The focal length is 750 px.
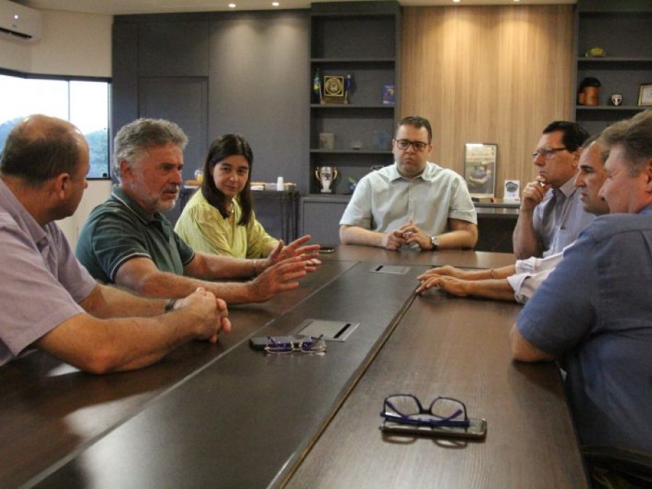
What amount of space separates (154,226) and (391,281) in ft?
3.01

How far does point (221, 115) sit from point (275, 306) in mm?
6060

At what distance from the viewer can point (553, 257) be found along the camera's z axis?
2.52 metres

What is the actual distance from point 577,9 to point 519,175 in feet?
5.45

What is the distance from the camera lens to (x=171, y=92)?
325 inches

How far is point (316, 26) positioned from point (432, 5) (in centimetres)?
121

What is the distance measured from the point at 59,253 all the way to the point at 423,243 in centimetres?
230

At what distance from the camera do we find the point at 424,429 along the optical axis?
1.29m

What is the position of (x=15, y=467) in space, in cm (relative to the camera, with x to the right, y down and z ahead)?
(-46, 33, 110)

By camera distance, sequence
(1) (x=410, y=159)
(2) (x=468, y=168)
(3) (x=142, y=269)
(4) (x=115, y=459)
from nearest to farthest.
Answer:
(4) (x=115, y=459), (3) (x=142, y=269), (1) (x=410, y=159), (2) (x=468, y=168)

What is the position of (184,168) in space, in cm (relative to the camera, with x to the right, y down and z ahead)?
(-155, -84, 817)

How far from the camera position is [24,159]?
1.70 m

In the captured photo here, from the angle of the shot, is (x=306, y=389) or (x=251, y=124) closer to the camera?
(x=306, y=389)

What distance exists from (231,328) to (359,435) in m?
0.83

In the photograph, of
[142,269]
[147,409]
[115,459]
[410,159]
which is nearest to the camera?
[115,459]

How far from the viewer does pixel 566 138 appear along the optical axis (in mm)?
3514

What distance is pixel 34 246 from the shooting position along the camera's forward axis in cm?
168

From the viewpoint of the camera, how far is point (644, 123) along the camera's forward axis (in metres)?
1.76

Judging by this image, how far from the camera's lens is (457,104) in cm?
763

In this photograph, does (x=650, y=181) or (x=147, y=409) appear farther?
(x=650, y=181)

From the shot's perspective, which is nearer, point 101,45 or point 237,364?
point 237,364

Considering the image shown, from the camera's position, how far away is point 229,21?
797cm

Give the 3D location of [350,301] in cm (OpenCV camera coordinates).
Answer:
(8, 19, 243)
